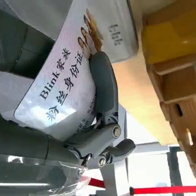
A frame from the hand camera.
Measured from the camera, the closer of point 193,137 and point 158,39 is point 158,39.
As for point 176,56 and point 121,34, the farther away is point 121,34.
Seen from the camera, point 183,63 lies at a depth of 125 mm.
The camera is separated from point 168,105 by 169 mm.
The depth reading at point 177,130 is 175 mm.
